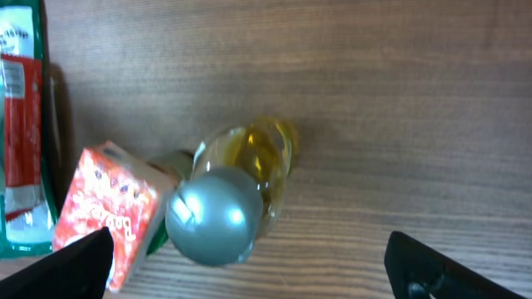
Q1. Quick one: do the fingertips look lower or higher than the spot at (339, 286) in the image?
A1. higher

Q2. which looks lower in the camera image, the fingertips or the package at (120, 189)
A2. the fingertips

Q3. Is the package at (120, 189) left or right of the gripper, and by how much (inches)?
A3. 2.8 in left

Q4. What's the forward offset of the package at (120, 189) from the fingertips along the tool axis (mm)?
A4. 57 mm

